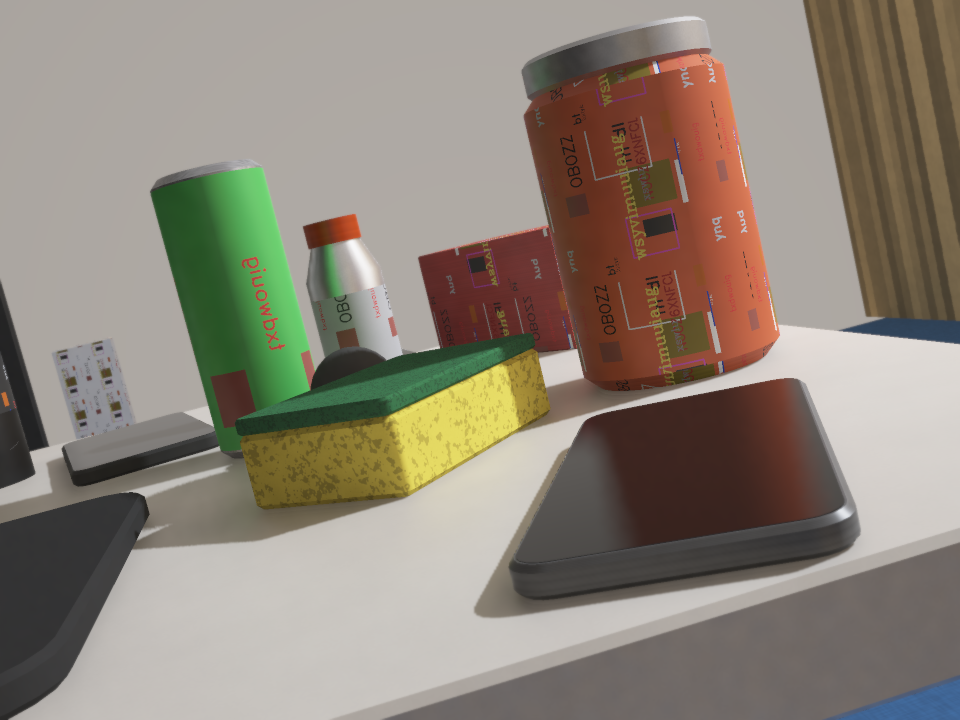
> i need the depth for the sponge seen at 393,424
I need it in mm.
355
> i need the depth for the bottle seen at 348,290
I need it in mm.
595
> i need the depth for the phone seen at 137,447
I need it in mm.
586
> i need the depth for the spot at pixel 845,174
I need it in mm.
5491
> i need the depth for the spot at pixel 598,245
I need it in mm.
436
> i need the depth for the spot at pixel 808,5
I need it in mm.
5421
